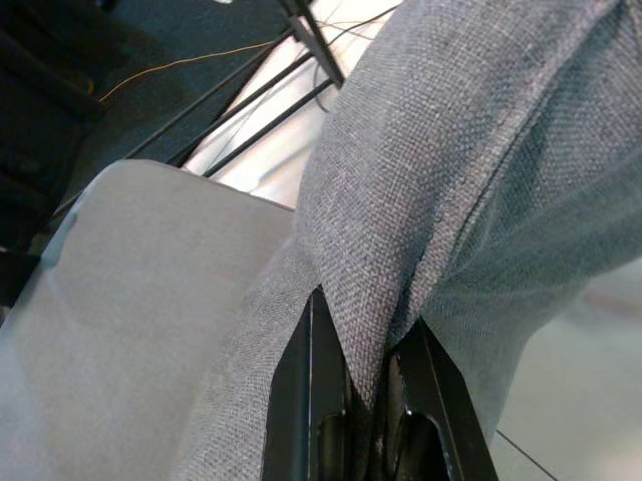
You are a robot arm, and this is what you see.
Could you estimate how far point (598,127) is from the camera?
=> The camera is 7.1 centimeters from point (598,127).
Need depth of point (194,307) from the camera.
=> I'd estimate 42.6 centimeters.
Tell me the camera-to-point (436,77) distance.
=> Estimated at 7.3 centimeters.
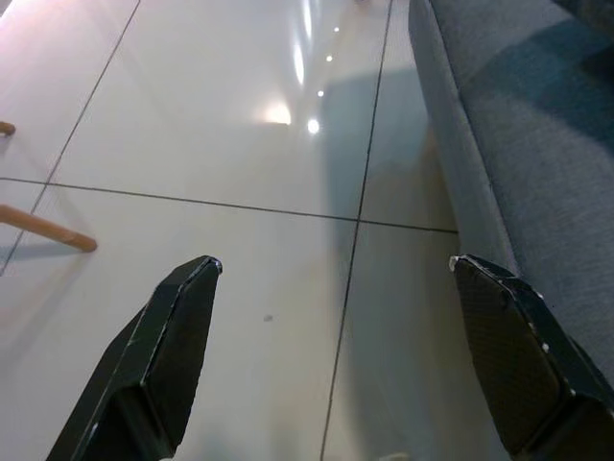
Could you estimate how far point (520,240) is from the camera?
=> The camera is 25.4 centimeters from point (520,240).
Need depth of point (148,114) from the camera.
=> I'd estimate 77.6 centimeters.
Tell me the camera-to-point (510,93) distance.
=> Estimated at 28.5 centimeters.
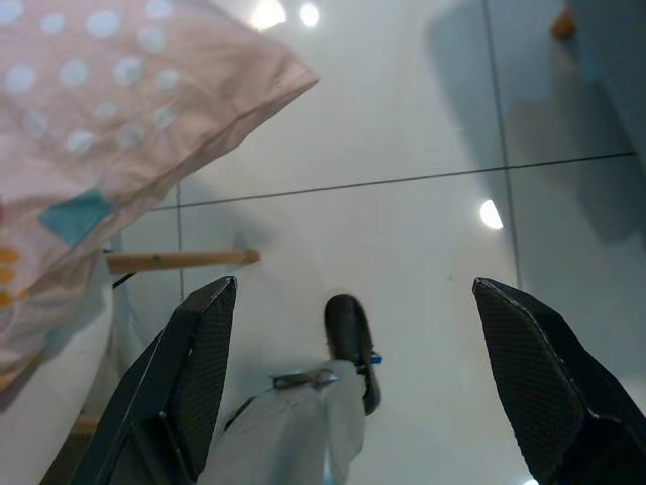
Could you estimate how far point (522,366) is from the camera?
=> The camera is 8.7 centimeters from point (522,366).
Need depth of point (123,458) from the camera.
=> I'd estimate 6.3 centimeters.
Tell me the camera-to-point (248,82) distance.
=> Estimated at 30.1 centimeters.
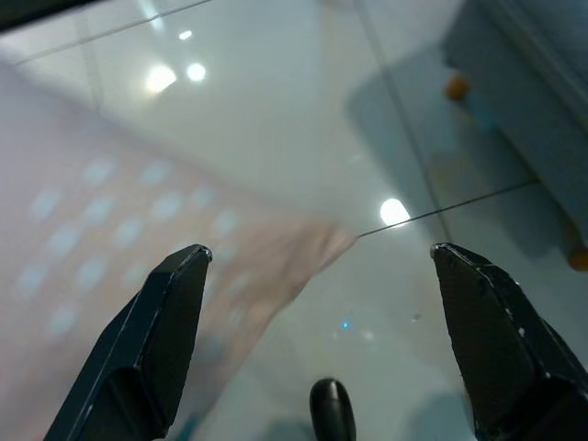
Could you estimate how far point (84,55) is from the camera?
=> The camera is 84.8 centimeters from point (84,55).
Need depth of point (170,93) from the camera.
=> I'd estimate 80.5 centimeters.
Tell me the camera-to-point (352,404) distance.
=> Estimated at 64.4 centimeters.
